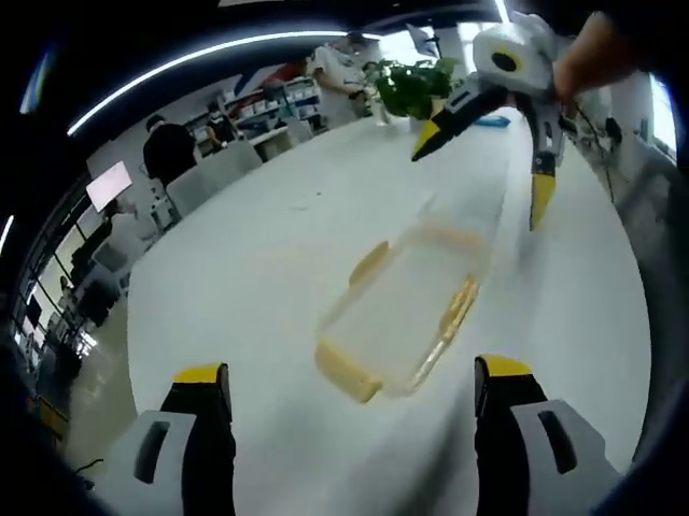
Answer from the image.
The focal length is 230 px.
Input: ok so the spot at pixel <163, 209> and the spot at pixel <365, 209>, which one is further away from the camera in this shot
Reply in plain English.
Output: Between the spot at pixel <365, 209> and the spot at pixel <163, 209>, the one that lies farther from the camera is the spot at pixel <163, 209>.
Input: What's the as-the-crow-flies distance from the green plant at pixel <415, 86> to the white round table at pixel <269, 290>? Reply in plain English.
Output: Straight-line distance, the green plant at pixel <415, 86> to the white round table at pixel <269, 290>: 0.734 metres.
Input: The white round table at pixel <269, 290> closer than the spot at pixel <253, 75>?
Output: yes
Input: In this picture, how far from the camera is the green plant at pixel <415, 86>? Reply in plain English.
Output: The green plant at pixel <415, 86> is at a depth of 0.565 metres.
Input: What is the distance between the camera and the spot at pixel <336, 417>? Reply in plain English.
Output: Seen from the camera, the spot at pixel <336, 417> lies at a depth of 0.143 metres.
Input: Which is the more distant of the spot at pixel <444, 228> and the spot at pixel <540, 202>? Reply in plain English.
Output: Between the spot at pixel <444, 228> and the spot at pixel <540, 202>, the greater distance from the camera belongs to the spot at pixel <444, 228>.
